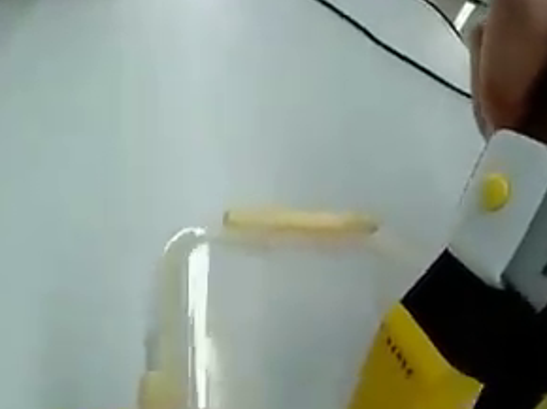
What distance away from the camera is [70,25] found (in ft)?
1.003

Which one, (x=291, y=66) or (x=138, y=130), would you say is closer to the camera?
(x=138, y=130)

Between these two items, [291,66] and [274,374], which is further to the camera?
[291,66]

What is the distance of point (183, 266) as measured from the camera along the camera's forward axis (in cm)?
21.0

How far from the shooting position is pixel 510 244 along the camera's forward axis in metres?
0.076

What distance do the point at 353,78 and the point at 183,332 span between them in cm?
26.5

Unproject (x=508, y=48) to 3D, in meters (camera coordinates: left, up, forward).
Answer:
(-0.055, 0.039, 0.078)

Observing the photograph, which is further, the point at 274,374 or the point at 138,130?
the point at 138,130

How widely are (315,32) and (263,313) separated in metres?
0.292

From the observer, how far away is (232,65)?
0.315 metres

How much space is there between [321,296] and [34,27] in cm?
34.0

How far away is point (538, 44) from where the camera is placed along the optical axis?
0.233ft

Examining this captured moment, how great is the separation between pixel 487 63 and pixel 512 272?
51 millimetres

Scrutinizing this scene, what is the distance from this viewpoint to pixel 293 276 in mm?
223

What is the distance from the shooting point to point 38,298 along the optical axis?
17.9 centimetres

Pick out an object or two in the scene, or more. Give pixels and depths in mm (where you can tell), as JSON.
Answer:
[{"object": "yellow latch", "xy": [298, 223], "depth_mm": 241}, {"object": "white table", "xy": [21, 187], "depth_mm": 210}, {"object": "clear plastic container", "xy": [274, 340]}, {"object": "black cable", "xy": [325, 2]}]

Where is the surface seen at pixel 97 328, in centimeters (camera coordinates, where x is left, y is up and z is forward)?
(8.9, -6.1, 18.0)

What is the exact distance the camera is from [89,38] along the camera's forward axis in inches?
11.77
